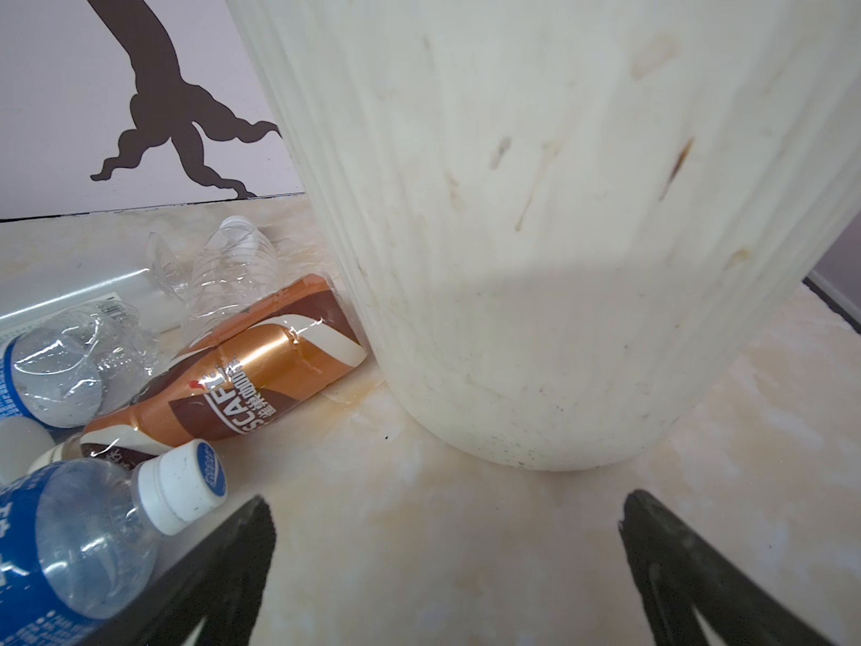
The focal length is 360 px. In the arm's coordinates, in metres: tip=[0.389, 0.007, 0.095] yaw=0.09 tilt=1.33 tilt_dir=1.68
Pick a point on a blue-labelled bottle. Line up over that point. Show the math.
Blue-labelled bottle: pixel (56, 547)
Spot straight below the gripper: (460, 602)
Gap right in the image ≈ -0.133 m
Gap up in the image ≈ 0.006 m
Image right, in the arm's axes = (cos(yaw), sin(yaw)) = (cos(0.09), sin(0.09)) = (0.996, 0.090)
Image up, in the arm's axes = (-sin(yaw), cos(yaw)) = (-0.090, 0.996)
Move = gap right × image right + gap up × image up = -0.133 × (0.996, 0.090) + 0.006 × (-0.090, 0.996) = (-0.133, -0.006) m
Target = tip + move = (0.389, 0.007) + (-0.133, -0.006) = (0.256, 0.001) m
Distance to move = √((-0.133)² + (-0.006)²) = 0.133 m
Lined up before moving (within 0.02 m)? 0.133 ≥ 0.02, so no
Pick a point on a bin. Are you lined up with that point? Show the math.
Bin: pixel (559, 224)
Spot straight below the gripper: (460, 602)
Gap right in the image ≈ 0.032 m
Gap up in the image ≈ 0.035 m
Image right, in the arm's axes = (cos(yaw), sin(yaw)) = (cos(0.09), sin(0.09)) = (0.996, 0.090)
Image up, in the arm's axes = (-sin(yaw), cos(yaw)) = (-0.090, 0.996)
Move = gap right × image right + gap up × image up = 0.032 × (0.996, 0.090) + 0.035 × (-0.090, 0.996) = (0.029, 0.038) m
Target = tip + move = (0.389, 0.007) + (0.029, 0.038) = (0.418, 0.045) m
Distance to move = √(0.029² + 0.038²) = 0.048 m
Lined up (within 0.02 m)? 0.048 ≥ 0.02, so no
